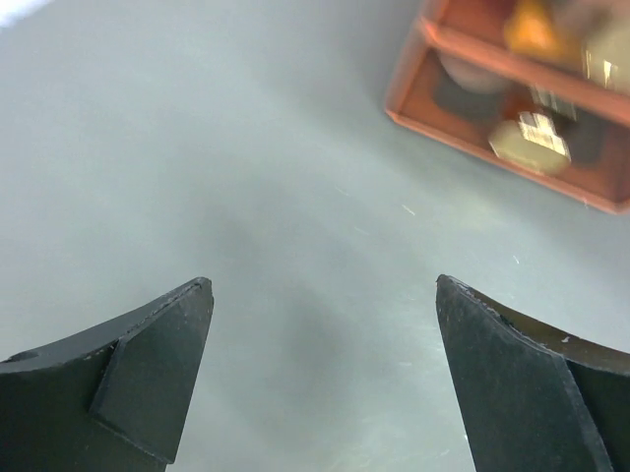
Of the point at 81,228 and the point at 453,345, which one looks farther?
the point at 81,228

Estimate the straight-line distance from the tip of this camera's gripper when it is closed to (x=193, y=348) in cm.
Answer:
5.2

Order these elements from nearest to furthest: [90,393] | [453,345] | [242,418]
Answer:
[90,393], [453,345], [242,418]

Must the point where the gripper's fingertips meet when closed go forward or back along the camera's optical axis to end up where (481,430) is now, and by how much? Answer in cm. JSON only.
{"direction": "back", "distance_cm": 4.3}

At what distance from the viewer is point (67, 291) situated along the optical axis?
0.719 ft

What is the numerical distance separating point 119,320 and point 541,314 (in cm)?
23.4

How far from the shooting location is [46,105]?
0.252m

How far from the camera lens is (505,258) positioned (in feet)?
0.802

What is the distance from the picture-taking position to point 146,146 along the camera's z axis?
24.9 centimetres

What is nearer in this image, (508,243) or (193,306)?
(193,306)

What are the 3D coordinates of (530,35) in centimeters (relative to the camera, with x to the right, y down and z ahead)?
(9.1, -8.7, 16.5)

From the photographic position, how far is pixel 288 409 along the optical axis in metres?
0.210

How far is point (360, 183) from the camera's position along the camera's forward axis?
253 millimetres

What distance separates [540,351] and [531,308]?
0.181m

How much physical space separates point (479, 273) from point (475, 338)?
14.2cm

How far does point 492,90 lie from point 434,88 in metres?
0.031

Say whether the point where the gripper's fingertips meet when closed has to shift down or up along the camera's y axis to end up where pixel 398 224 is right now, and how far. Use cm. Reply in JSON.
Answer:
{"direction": "up", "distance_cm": 2.7}

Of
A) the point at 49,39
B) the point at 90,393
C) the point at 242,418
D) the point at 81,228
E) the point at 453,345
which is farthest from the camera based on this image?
the point at 49,39

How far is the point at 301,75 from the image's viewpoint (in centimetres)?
27.4

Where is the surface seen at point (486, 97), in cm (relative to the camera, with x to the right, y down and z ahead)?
(9.0, -7.5, 20.6)

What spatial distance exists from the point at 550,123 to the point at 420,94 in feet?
0.234

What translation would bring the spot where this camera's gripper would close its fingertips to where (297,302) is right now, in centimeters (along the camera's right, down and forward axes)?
(-1.4, 2.0, 7.8)

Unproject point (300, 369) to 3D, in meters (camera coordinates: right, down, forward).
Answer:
(-0.011, 0.075, 0.216)

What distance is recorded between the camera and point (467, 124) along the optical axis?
23.5 centimetres

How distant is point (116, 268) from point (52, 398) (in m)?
0.178

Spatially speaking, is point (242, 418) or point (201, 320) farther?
point (242, 418)

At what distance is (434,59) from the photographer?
7.77 inches
